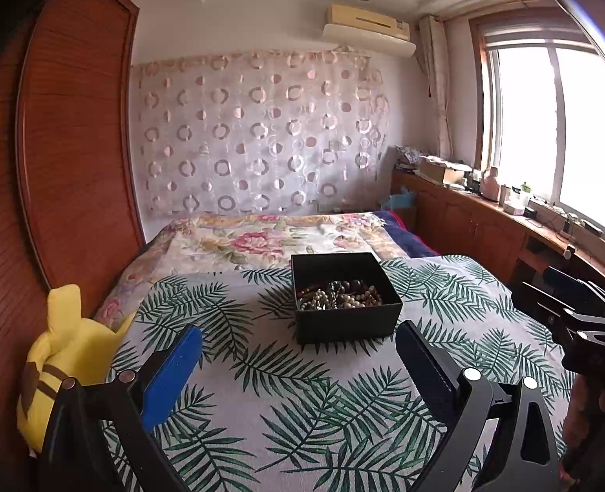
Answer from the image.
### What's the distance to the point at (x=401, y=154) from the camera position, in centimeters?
About 206.4cm.

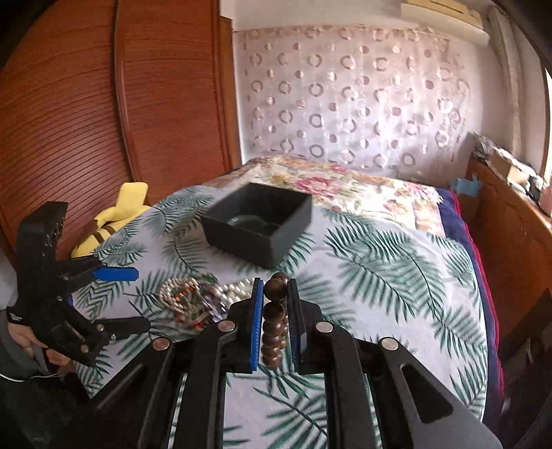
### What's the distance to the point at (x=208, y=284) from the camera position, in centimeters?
About 25.9cm.

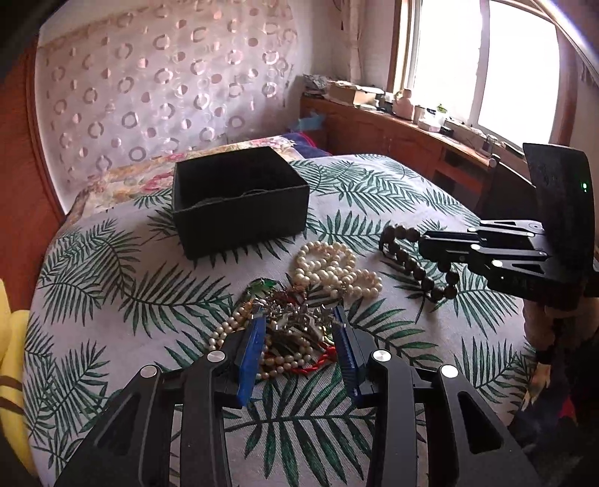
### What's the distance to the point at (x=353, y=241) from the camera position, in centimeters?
About 24.1cm.

